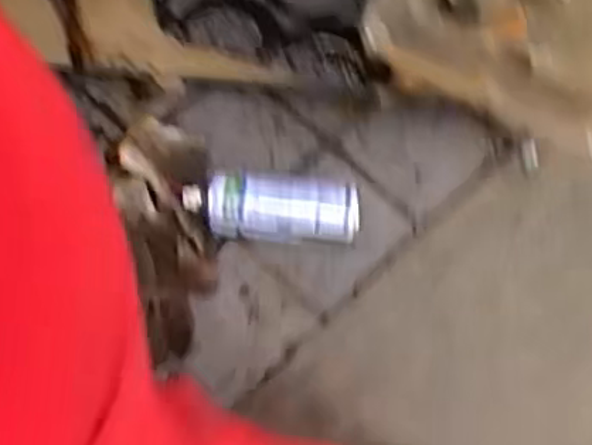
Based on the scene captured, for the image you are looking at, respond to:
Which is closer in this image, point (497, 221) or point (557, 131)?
point (557, 131)

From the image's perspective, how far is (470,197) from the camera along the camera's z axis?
3.114 ft

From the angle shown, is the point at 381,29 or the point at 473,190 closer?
the point at 381,29

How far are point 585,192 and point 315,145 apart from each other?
0.313m

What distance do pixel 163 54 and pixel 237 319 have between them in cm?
30.5

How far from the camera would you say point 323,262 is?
0.930 meters

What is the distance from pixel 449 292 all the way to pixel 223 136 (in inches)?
12.80

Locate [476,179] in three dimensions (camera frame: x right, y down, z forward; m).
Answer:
(0.209, -0.050, 0.956)

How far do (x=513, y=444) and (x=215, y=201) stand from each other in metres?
0.419

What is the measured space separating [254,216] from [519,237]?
301 millimetres

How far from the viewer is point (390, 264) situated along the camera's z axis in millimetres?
928

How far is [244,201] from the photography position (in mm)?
891

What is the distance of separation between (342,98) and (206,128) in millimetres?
167

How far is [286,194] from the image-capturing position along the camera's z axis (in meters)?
0.891

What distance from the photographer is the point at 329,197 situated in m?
0.886

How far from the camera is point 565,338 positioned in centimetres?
90.2

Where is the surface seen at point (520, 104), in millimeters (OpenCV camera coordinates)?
(190, -100, 700)

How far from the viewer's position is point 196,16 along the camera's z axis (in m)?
0.792

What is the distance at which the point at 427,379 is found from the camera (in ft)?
3.067

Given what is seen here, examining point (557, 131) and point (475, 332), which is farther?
point (475, 332)

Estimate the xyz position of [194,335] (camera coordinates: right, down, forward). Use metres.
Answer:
(-0.107, 0.120, 0.881)
